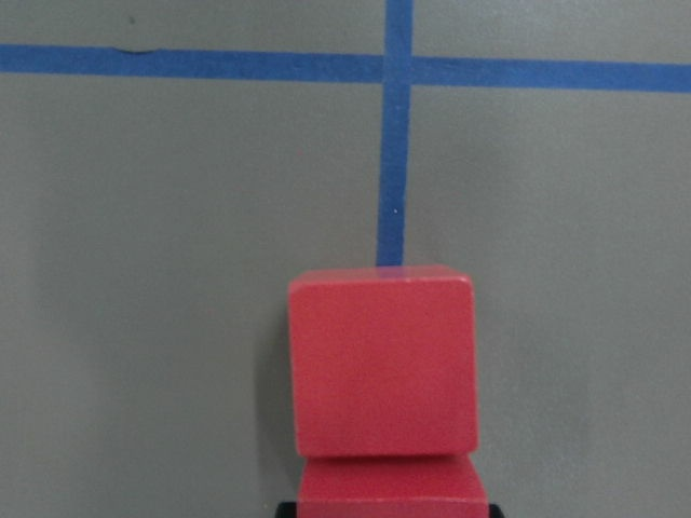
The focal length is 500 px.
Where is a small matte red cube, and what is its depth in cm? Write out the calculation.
Location: (389, 489)
Opposite edges: (301, 486), (482, 486)
Size in pixels = 482 − 301 = 181 px
True size ≈ 4.7 cm
Distance from the camera = focal length × true size / size in pixels = 500 × 4.7 / 181 = 13.0 cm
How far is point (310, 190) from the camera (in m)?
0.185
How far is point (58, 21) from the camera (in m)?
0.183
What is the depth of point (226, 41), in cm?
18.2
